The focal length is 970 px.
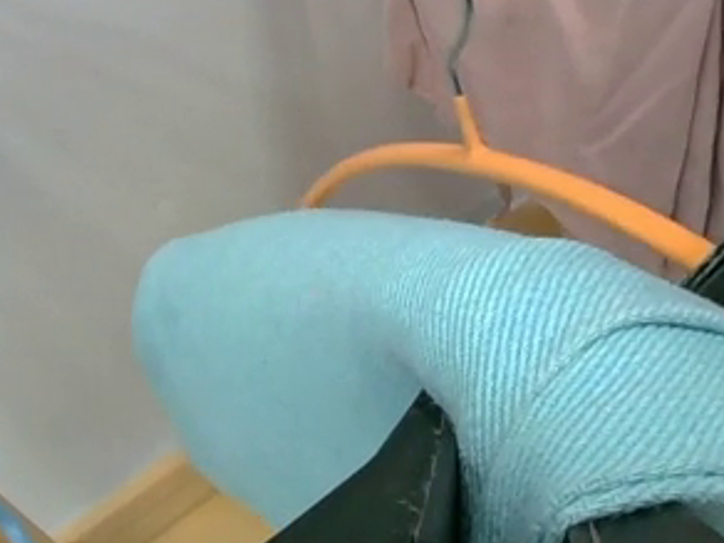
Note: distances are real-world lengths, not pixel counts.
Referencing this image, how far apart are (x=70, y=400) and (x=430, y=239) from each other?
0.607 meters

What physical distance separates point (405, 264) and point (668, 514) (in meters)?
0.057

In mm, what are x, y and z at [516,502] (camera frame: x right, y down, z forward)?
(15, 23, 95)

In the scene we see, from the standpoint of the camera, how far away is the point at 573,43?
16.54 inches

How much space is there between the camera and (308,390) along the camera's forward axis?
0.155 m

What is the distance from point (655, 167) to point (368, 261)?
0.305 meters

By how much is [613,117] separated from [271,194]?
0.348 m

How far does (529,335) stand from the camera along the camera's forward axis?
0.352 ft

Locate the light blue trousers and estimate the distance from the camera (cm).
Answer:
(688, 402), 9.6 cm

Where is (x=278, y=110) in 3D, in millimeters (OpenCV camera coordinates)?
(-56, -112, 693)

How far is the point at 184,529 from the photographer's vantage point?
0.702m

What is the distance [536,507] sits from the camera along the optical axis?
0.301 ft

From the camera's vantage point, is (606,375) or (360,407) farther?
(360,407)

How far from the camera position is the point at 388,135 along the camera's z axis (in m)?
0.763

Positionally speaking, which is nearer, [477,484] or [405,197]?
[477,484]

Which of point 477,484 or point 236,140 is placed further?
point 236,140

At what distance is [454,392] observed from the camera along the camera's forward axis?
111 mm

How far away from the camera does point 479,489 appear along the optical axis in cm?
10.2
